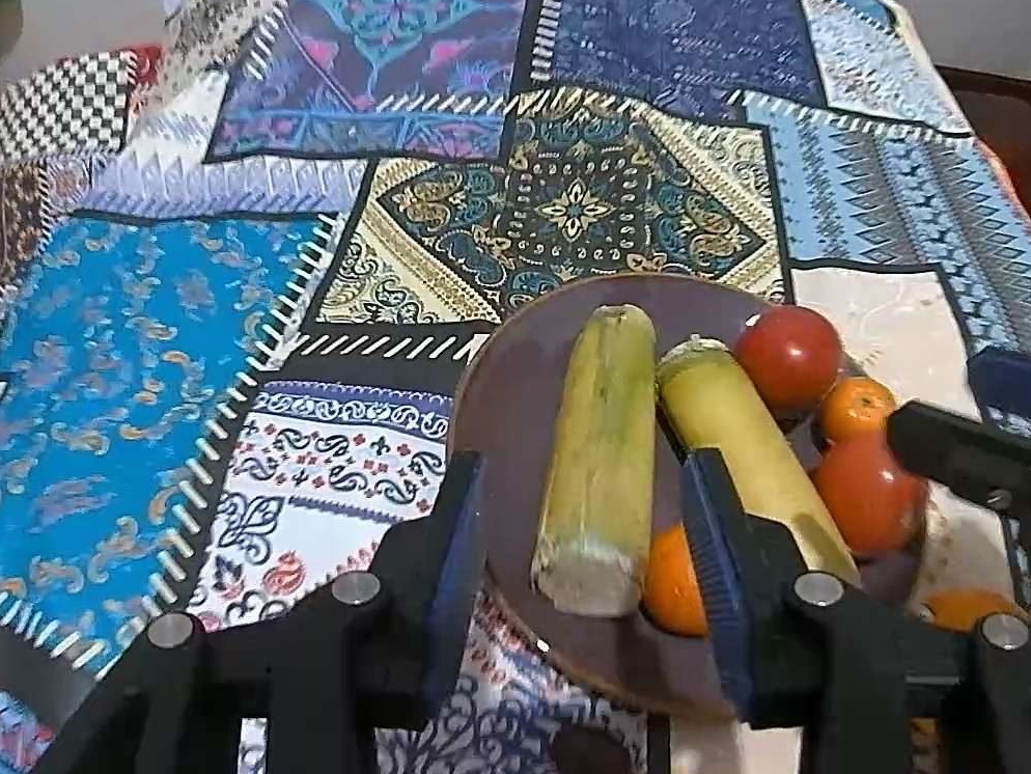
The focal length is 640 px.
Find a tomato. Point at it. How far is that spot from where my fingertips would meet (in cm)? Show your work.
Where the fingertips would meet: pixel (589, 473), depth: about 13.1 cm
Tomato: pixel (786, 351), depth: about 24.5 cm
Ahead = object depth - fingertip depth = 24.5 - 13.1 = 11.4 cm
Right of the fingertips: about 7.8 cm
Down from the fingertips: about -1.7 cm
Distance = sqrt(ahead^2 + right^2 + down^2) = sqrt(11.4^2 + 7.8^2 + (-1.7)^2) = 13.9 cm
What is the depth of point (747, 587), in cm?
7.7
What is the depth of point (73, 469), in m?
0.195
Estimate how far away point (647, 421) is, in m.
0.218
